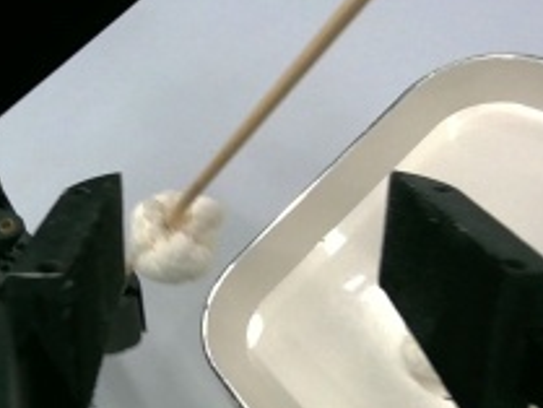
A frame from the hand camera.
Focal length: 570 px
Does the surface at (242, 22) sit beyond the 20 centimetres mark from the camera? Return a boolean.
true
Depth to the surface at (14, 232), please. Round it.
16 centimetres
i need the depth for the surface at (409, 185)
Round it.
10 centimetres
